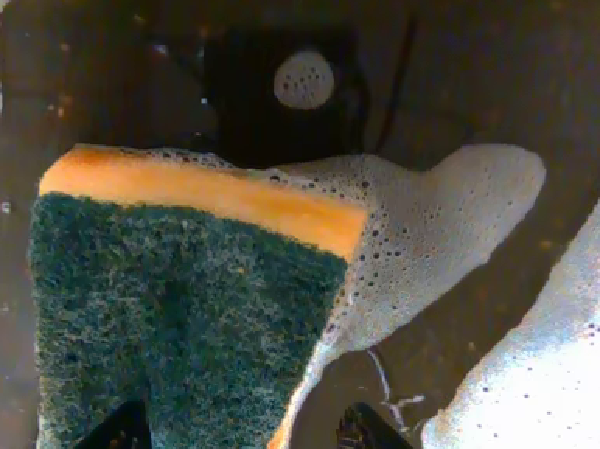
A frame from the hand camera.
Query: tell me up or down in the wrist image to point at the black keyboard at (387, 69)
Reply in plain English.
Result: The camera can't see the black keyboard from here.
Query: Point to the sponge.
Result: (185, 328)
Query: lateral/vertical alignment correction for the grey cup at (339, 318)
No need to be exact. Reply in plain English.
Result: This photo doesn't show any grey cup.
